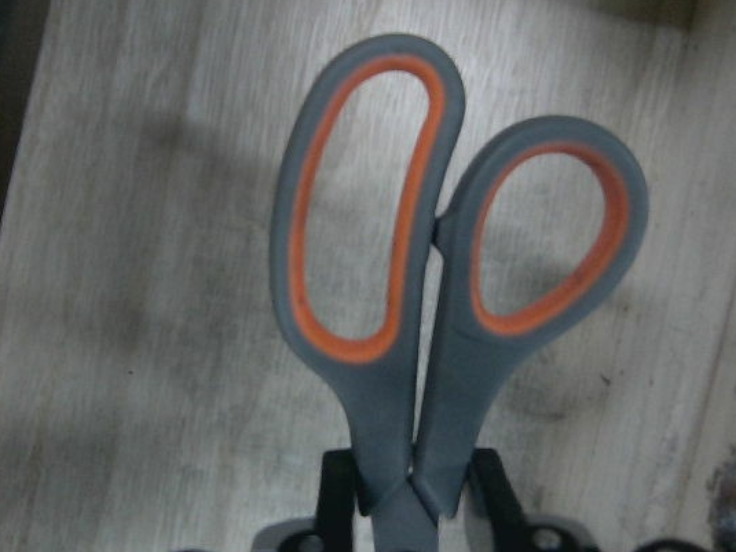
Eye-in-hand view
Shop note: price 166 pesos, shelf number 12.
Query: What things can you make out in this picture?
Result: A pair of scissors, a pale wood-grained surface, and dark gripper parts at the bottom edge.
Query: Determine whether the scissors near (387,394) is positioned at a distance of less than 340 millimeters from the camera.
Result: Yes
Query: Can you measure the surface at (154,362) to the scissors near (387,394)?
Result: ~95 millimeters
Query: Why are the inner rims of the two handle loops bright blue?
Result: They aren't blue; the inner rims of the loops are orange.
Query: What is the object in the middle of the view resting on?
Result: The scissors are resting on a pale, wood-grained surface.
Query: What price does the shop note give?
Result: 166 pesos
